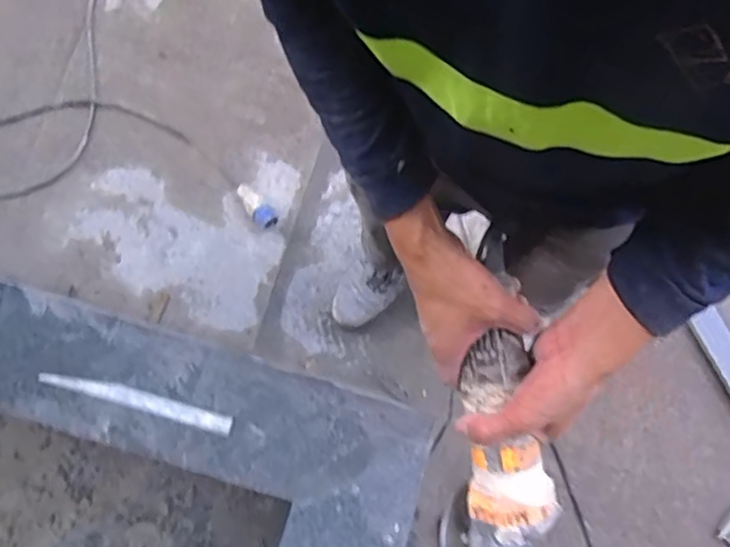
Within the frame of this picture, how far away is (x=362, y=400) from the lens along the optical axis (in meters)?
1.016

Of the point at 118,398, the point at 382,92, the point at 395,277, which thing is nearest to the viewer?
the point at 382,92

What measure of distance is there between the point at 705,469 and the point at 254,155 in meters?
1.286

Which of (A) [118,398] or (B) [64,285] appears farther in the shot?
(B) [64,285]

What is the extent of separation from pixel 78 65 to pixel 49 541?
1142 mm

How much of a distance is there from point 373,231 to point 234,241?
2.391 feet

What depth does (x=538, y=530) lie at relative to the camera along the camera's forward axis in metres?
0.553

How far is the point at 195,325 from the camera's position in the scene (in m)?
1.450

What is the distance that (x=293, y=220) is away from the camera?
149.6 cm

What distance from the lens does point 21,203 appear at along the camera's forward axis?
1488 mm

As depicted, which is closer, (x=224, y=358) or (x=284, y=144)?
(x=224, y=358)

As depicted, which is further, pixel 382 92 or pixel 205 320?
pixel 205 320

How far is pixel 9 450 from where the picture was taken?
156.1 cm

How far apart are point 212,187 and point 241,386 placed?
2.169 ft

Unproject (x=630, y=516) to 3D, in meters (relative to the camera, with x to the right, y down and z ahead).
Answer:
(0.602, 0.550, 1.456)

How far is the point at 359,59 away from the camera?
44.2cm

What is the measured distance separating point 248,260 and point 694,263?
117.7cm

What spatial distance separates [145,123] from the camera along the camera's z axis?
152.4cm

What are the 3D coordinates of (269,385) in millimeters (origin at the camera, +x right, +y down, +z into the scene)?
(-149, 175, 1004)

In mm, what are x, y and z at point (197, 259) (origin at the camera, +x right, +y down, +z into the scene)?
(-384, -33, 1476)

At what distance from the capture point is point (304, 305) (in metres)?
1.476

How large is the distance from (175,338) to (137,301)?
1.645ft

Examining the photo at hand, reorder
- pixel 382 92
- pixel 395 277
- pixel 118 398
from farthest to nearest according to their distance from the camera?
pixel 395 277 → pixel 118 398 → pixel 382 92
